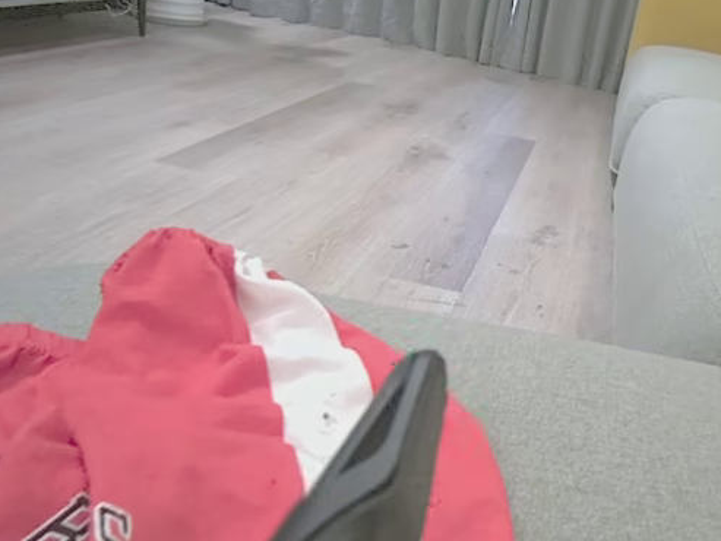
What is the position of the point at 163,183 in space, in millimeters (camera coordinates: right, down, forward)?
(-371, -169, 1597)

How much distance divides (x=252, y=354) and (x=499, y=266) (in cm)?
110.6

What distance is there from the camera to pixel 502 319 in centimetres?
116.2

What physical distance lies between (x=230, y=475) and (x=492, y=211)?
57.70 inches

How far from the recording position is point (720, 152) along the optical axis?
3.017 ft

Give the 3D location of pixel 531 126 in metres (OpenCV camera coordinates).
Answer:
(0.581, -0.505, 2.464)

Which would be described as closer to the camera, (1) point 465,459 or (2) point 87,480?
(2) point 87,480

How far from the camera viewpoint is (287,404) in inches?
11.33

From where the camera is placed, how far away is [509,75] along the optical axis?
10.874 ft

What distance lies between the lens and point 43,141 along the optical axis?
1742 millimetres

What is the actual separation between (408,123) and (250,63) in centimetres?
72.6

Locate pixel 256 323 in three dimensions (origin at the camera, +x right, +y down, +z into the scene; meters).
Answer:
(-0.042, 0.023, 0.331)

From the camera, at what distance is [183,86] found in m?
2.321

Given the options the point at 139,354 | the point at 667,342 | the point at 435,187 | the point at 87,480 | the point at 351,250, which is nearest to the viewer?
the point at 87,480

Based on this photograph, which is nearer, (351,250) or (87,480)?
(87,480)

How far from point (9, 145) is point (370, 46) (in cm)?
208.3

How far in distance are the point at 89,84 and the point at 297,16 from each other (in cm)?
179.9

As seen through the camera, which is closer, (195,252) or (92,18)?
(195,252)

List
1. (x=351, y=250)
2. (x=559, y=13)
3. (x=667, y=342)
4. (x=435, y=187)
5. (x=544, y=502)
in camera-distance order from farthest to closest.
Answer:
(x=559, y=13), (x=435, y=187), (x=351, y=250), (x=667, y=342), (x=544, y=502)

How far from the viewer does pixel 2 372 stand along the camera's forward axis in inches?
12.20

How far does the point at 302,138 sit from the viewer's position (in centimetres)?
198.1

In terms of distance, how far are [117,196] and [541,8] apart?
2528mm

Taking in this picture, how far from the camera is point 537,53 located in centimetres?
345.9
